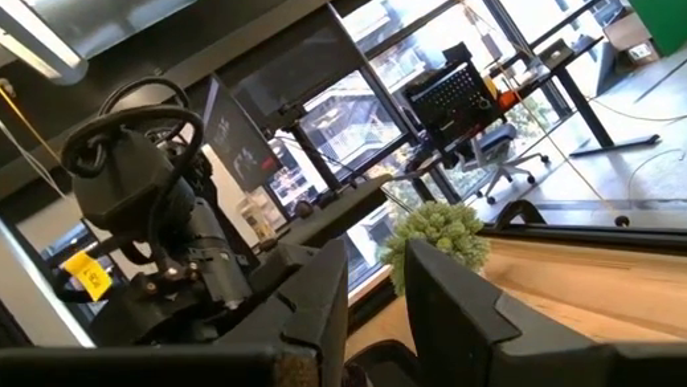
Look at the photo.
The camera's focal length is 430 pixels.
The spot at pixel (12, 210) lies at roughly 322 cm from the camera.
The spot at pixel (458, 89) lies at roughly 261 cm from the camera.
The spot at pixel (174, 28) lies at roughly 327 cm from the camera.
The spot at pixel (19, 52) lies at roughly 193 cm from the camera.
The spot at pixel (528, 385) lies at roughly 5 cm from the camera.
